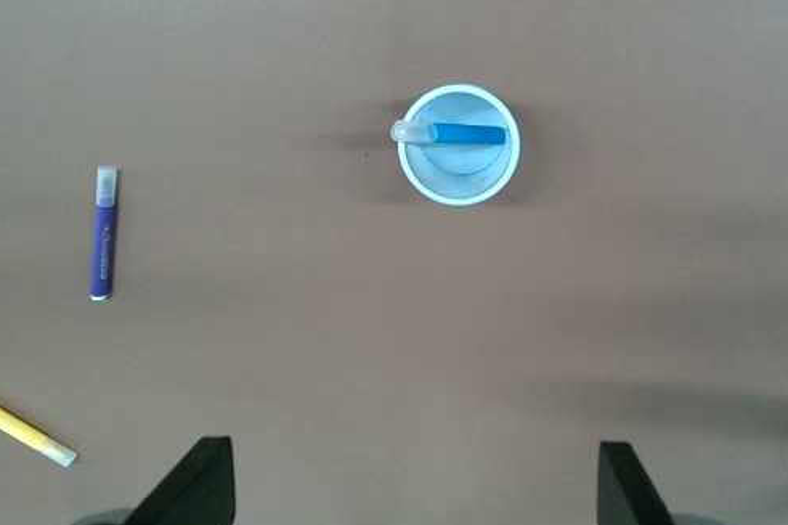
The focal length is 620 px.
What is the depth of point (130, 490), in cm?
66.6
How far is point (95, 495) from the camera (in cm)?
66.9
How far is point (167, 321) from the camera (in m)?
0.613
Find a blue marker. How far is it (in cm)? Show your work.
Location: (100, 291)
Opposite edges: (100, 299), (108, 168)
Size in the image = √((108 - 100)² + (299 - 168)²) = 131 px
Real size ≈ 12.8 cm
Distance from the camera = focal length · real size / size in the image = 620 · 12.8 / 131 = 60.6 cm
